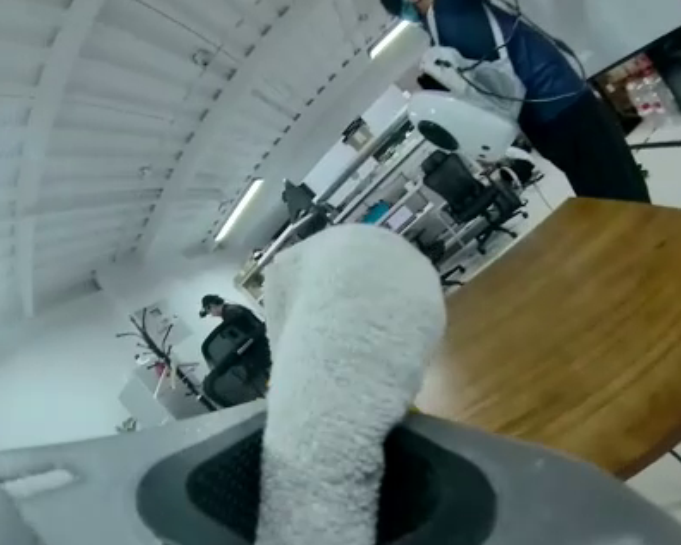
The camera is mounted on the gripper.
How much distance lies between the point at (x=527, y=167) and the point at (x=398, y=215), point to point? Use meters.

1.867 m

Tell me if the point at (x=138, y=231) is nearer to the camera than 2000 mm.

no

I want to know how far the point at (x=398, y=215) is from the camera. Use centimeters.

319.6 cm

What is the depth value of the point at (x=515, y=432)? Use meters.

0.249 m

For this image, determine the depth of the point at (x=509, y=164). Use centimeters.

294.5 cm

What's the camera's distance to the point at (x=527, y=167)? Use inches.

113.7 in

